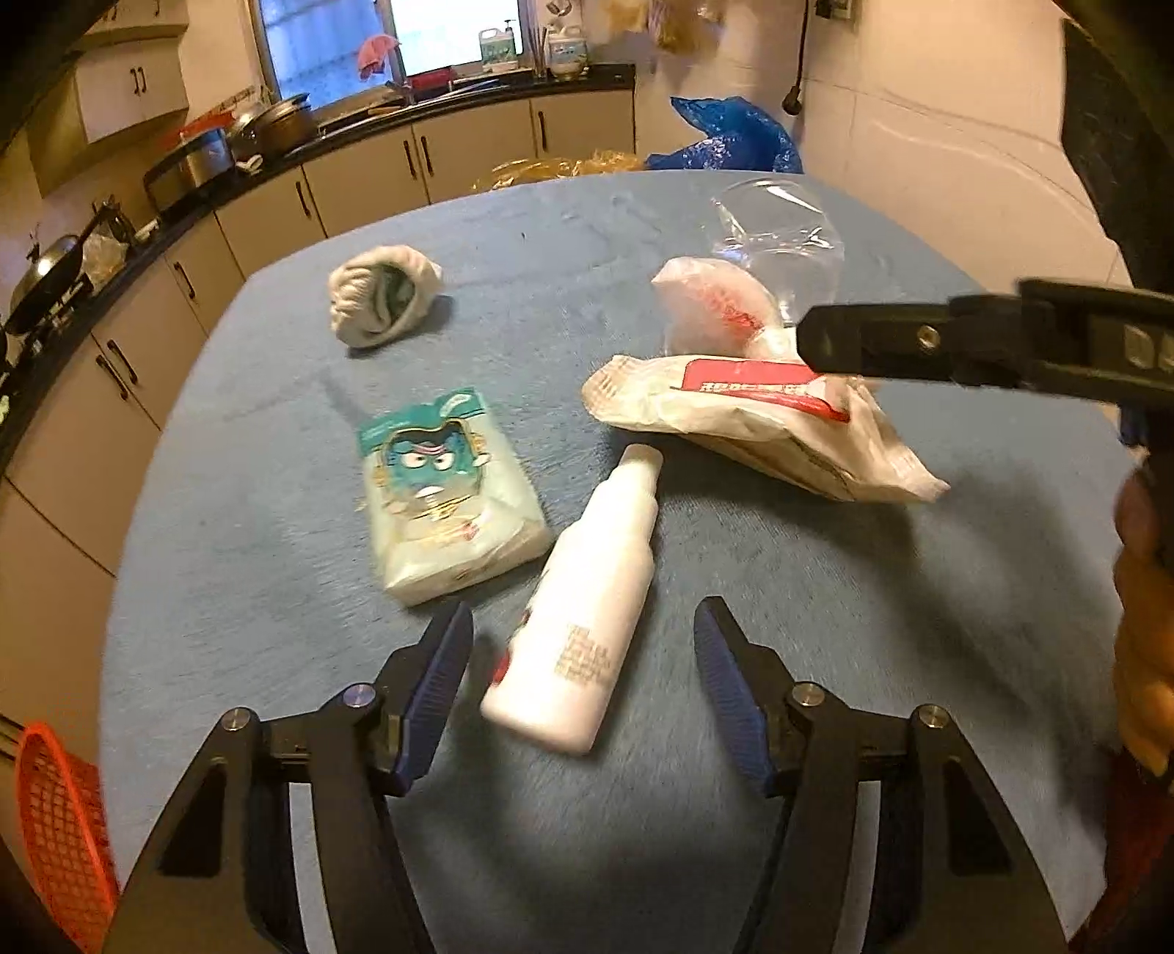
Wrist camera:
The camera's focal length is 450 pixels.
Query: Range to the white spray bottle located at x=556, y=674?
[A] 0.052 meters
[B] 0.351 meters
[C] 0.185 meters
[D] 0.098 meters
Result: D
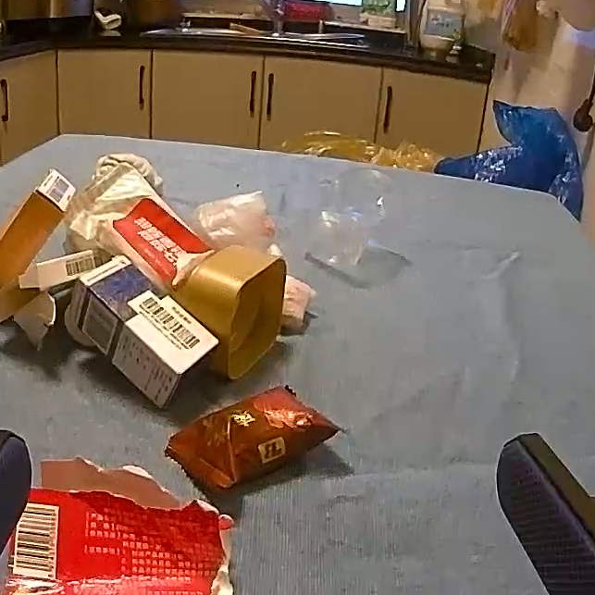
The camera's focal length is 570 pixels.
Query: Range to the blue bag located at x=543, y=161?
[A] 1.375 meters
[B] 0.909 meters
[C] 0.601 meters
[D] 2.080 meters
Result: B
